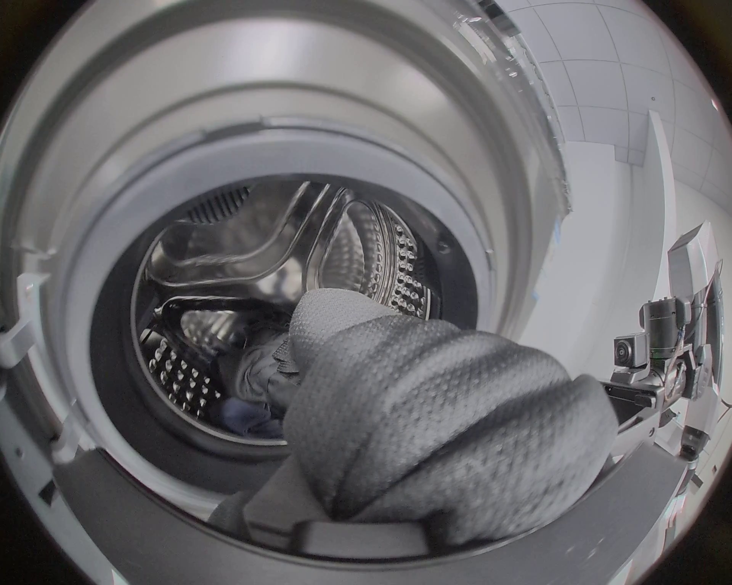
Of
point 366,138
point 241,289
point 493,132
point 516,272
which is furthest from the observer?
point 241,289

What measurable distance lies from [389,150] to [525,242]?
0.552ft

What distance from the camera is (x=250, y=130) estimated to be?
0.048 m

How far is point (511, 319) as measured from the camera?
8.01 inches

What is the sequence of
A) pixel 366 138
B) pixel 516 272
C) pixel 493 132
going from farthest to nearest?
pixel 516 272
pixel 493 132
pixel 366 138

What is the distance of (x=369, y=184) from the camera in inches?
2.94

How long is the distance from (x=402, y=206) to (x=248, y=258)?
0.987ft

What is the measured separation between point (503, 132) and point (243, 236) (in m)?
0.353

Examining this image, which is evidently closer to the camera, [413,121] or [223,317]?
[413,121]

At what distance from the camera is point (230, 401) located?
0.736ft

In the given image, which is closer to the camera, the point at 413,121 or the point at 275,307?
the point at 413,121

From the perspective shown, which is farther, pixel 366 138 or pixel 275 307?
pixel 275 307

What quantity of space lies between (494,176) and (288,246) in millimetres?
309

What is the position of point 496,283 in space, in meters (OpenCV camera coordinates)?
(0.118, -0.008, 0.157)

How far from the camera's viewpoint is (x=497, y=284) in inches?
6.39

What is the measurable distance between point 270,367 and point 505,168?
0.342 m

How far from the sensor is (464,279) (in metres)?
0.136

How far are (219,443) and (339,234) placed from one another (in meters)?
0.379

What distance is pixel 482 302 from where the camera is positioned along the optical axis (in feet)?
0.478

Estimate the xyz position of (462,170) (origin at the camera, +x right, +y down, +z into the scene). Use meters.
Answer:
(0.059, -0.073, 0.100)

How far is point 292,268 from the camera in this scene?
34.1 cm

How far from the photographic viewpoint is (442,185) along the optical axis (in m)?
0.090

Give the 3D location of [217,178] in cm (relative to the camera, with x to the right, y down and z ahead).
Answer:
(-4.7, -3.6, 4.8)
